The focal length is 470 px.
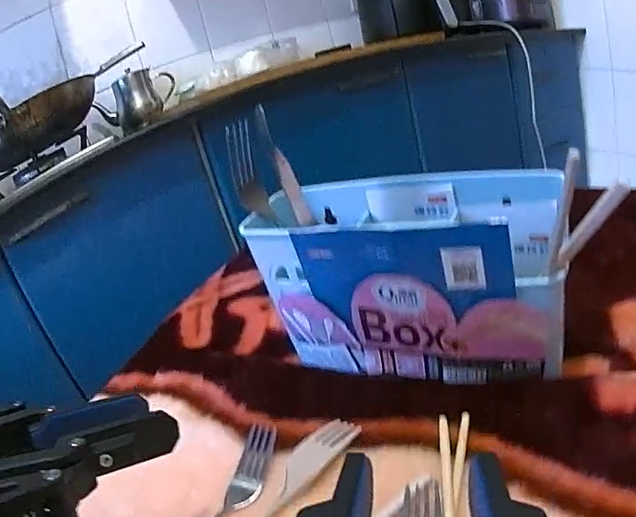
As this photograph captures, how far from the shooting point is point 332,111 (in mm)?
906

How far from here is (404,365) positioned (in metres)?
0.279

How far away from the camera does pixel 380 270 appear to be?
247 mm

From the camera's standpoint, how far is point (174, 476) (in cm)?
26.9

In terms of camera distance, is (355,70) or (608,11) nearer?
(355,70)

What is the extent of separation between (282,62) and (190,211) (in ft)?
1.836

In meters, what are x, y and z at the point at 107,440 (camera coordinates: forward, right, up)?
(0.163, -0.086, -0.066)

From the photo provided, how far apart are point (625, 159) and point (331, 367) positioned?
1.472 m

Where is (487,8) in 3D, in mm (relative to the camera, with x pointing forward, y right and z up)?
(1243, 467, 799)

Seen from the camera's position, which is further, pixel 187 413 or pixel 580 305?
pixel 187 413

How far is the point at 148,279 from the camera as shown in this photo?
2.577ft

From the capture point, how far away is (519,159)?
1237 millimetres

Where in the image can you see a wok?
(34, 123)

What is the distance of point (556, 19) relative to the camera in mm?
1305

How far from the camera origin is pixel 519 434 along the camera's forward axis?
0.212 m

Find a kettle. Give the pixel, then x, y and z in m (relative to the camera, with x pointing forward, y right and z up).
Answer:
(141, 92), at (1.071, -0.452, 0.423)

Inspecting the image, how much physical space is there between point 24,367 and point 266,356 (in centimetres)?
55.9

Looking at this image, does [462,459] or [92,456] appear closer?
[92,456]

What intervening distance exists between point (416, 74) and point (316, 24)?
0.561 metres
